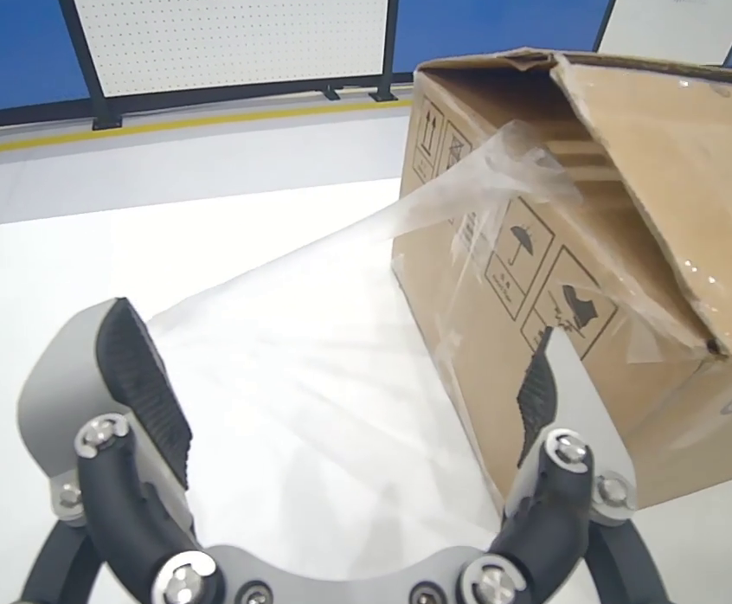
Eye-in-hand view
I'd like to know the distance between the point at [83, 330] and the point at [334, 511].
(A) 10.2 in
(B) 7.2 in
(B)
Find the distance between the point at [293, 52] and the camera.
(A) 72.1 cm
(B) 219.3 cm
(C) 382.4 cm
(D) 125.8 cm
(B)
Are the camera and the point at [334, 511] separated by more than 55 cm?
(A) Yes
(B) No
(B)
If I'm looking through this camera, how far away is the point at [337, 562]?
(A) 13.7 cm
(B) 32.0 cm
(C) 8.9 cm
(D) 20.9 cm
(D)
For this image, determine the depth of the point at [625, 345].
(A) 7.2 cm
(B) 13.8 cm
(B)
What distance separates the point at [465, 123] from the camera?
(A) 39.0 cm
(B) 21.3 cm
(B)
